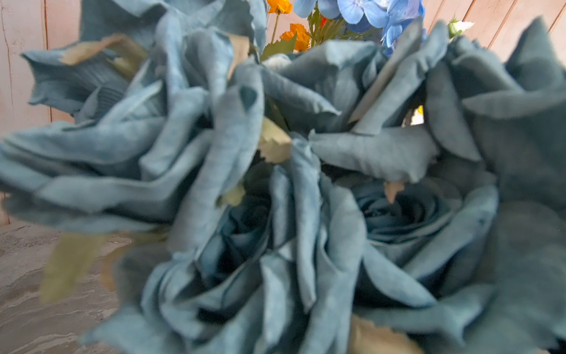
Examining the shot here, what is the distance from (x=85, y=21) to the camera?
0.082 m

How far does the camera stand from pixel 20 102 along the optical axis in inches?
16.18

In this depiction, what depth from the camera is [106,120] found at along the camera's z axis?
2.50 inches

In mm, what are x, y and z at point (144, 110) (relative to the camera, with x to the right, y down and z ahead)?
(-33, -15, 66)

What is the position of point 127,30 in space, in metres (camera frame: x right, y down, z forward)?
(-0.045, -0.040, 0.081)

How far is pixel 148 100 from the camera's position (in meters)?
0.066

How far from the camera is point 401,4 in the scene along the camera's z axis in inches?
8.11

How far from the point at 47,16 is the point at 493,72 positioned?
1.768 ft

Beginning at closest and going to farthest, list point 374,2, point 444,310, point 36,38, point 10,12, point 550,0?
point 444,310 < point 374,2 < point 10,12 < point 36,38 < point 550,0

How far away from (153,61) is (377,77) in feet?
0.196

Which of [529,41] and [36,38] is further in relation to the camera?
[36,38]

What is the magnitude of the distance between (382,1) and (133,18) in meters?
0.190

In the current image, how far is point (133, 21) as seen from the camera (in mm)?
80

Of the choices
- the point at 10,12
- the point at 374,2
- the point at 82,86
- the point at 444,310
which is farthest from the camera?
the point at 10,12

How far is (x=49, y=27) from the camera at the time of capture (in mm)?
401

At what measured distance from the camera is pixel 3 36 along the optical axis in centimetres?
36.9

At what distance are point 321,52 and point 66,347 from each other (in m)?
0.432

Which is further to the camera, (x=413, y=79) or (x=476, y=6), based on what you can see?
(x=476, y=6)

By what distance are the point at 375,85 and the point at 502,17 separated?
24.72 inches

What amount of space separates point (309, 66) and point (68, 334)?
43.4 centimetres

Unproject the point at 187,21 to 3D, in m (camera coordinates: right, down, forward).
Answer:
(-0.028, -0.043, 0.079)

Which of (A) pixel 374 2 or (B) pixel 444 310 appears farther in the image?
(A) pixel 374 2

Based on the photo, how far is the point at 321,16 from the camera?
0.218 m
